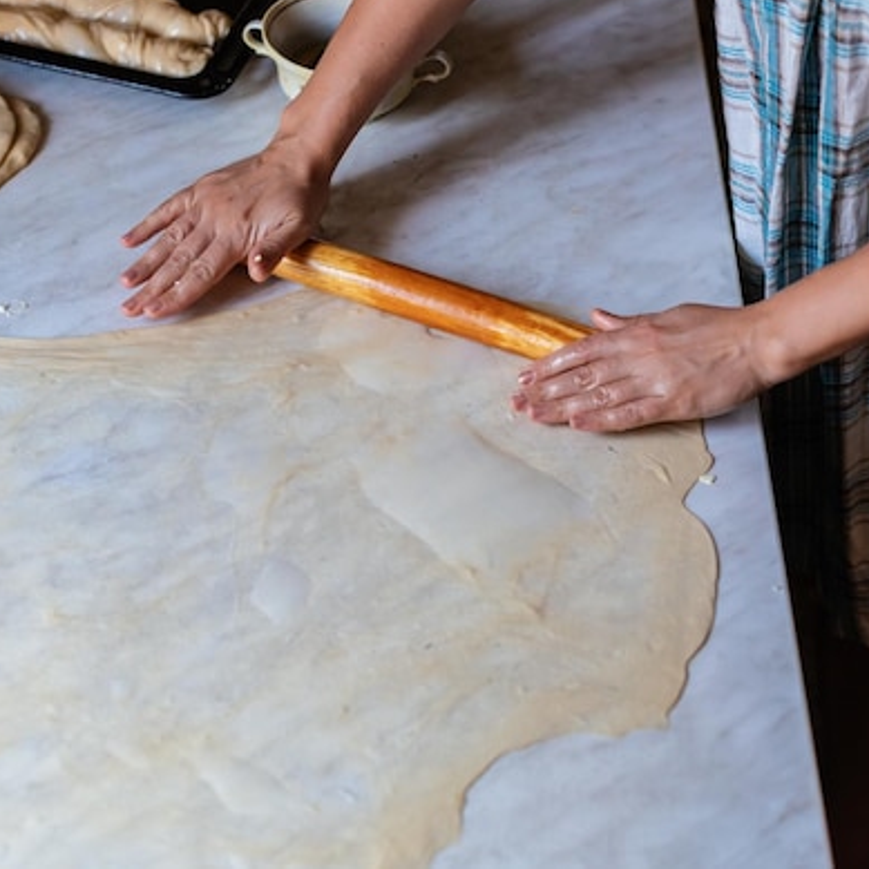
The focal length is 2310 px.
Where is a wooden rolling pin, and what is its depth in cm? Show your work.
Position in the image: (427, 300)
Opposite edges: (284, 258), (575, 340)
Size in the image = sqrt((575 - 284)**2 + (340 - 258)**2) = 302 px
True size ~ 21.8 cm
Depth = focal length * true size / size in the image = 2310 * 21.8 / 302 = 166.7 cm
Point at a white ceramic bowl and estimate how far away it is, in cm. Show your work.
Position in the image: (311, 36)
Opposite edges: (249, 23), (445, 77)
Size in the image = sqrt((445 - 249)**2 + (77 - 23)**2) = 203 px
True size ~ 16.7 cm
Depth = focal length * true size / size in the image = 2310 * 16.7 / 203 = 190.0 cm
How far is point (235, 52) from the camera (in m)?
1.900
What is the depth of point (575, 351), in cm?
159.7
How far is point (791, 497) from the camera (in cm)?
182.2
